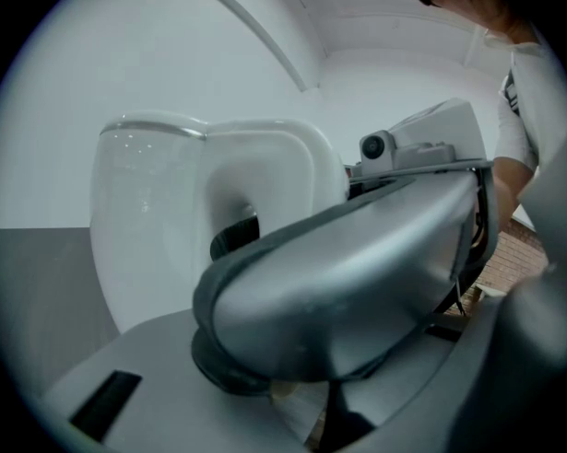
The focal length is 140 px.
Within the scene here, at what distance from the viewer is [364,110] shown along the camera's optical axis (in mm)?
919

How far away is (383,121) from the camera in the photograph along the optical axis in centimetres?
85.8

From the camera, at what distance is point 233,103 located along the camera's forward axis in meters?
0.621

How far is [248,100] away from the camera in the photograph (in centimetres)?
68.1

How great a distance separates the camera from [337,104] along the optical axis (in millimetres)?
1035

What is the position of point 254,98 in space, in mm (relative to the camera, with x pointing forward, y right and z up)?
(708, -191, 832)

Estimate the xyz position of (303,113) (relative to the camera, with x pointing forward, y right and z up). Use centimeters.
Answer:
(113.8, 19.4, 111.4)

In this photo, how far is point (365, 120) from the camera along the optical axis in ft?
3.059

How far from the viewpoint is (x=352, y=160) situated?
103.7 centimetres

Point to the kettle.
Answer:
(145,224)

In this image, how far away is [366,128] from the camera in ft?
3.085
